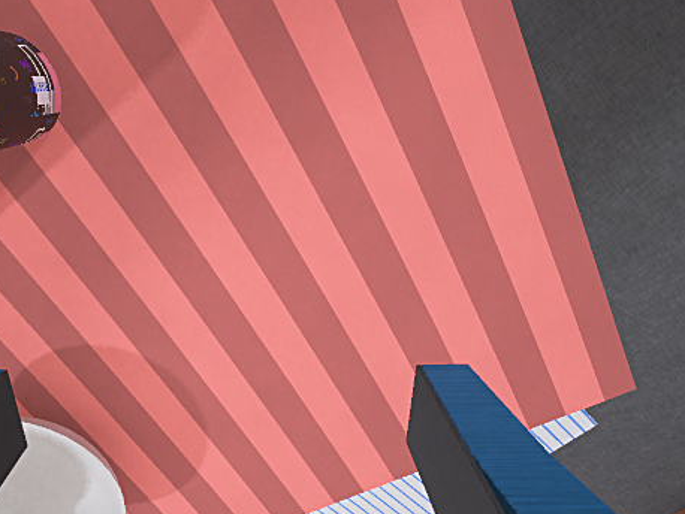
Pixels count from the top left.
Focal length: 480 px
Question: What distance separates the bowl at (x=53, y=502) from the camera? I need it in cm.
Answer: 33.6 centimetres

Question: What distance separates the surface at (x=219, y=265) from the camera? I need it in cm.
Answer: 28.9 centimetres

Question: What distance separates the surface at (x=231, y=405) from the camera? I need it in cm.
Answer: 32.5 centimetres

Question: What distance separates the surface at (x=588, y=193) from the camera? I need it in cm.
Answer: 115.7 centimetres

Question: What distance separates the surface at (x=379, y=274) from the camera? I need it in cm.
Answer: 30.2 centimetres

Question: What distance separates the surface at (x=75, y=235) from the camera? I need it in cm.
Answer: 27.3 centimetres

